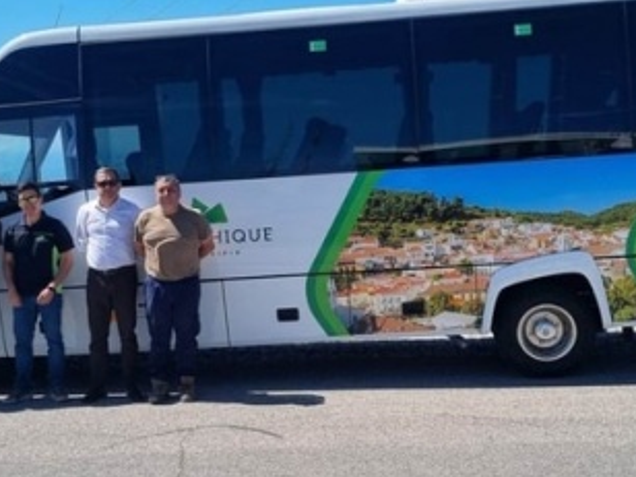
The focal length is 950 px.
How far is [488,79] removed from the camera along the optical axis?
773 centimetres

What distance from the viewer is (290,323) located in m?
7.86

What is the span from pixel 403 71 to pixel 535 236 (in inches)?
65.9

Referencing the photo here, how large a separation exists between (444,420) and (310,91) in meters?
2.78

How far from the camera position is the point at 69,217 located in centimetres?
774

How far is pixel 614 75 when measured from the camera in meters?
7.75

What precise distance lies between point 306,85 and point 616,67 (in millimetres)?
2405

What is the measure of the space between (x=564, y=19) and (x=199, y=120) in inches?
118

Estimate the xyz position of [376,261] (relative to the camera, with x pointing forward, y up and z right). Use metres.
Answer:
(7.82, -0.18, 0.47)

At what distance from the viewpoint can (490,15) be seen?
25.3ft

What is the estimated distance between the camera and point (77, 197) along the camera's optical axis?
303 inches

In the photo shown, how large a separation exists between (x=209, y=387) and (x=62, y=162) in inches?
88.5

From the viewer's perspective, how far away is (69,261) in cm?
740

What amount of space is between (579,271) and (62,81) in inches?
174

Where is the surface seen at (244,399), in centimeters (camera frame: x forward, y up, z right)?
(745, -126, -57)

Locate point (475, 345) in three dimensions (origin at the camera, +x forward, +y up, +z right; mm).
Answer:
(9511, -1034, 1508)

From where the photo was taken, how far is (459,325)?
26.1 feet

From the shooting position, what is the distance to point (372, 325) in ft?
26.0
